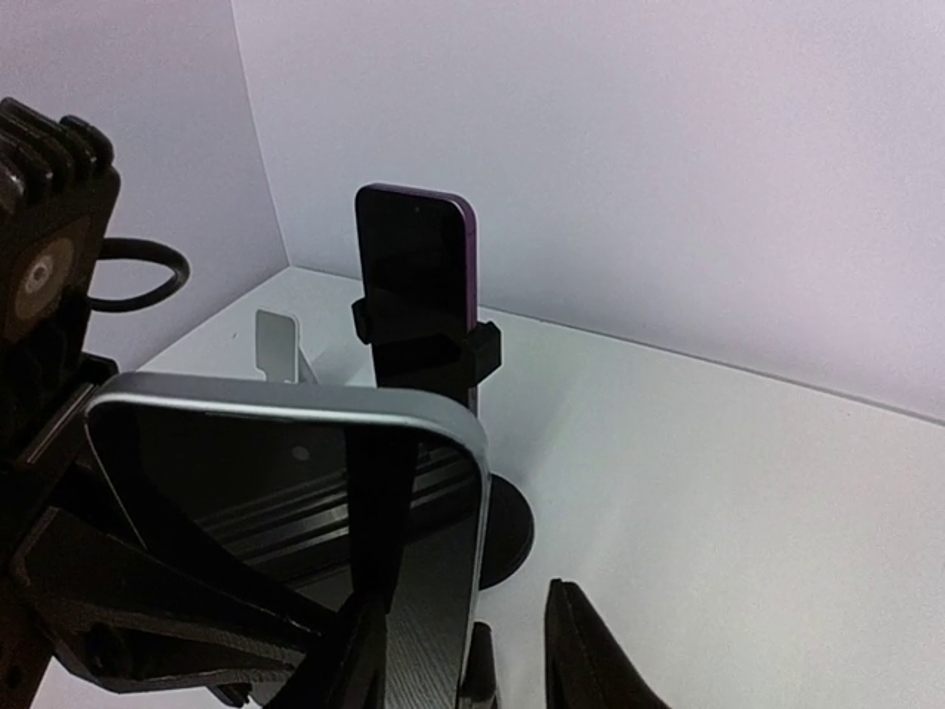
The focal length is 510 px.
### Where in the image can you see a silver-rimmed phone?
(297, 504)

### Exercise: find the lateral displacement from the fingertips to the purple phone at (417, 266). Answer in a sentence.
My estimate is 1.9 cm left.

